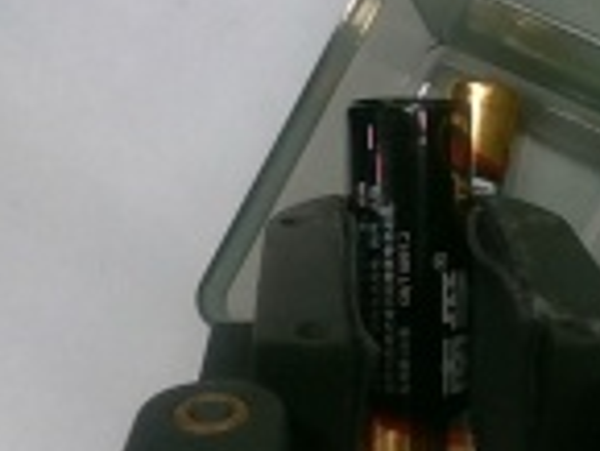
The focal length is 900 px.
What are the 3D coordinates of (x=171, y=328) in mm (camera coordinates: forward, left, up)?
(189, 27, -22)

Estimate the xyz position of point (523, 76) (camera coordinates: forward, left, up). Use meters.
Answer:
(0.167, -0.041, 0.027)

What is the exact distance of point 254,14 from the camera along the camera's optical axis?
19.4cm

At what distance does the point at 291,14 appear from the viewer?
19.0 centimetres

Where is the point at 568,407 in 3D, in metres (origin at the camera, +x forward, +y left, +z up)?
(0.075, -0.023, -0.016)

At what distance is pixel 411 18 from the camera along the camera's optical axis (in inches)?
6.83

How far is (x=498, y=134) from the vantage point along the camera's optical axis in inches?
6.37

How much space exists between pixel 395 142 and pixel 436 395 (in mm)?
29

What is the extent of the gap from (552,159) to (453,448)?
8.0cm

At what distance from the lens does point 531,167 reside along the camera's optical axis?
16.8cm

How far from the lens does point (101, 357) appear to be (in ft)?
0.638

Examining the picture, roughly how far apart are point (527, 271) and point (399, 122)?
24 millimetres

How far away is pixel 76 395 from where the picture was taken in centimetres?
19.6

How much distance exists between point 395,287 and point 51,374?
121 millimetres

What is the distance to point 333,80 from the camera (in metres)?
0.150

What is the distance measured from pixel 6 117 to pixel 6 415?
0.224 ft

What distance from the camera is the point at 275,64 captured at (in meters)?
0.190
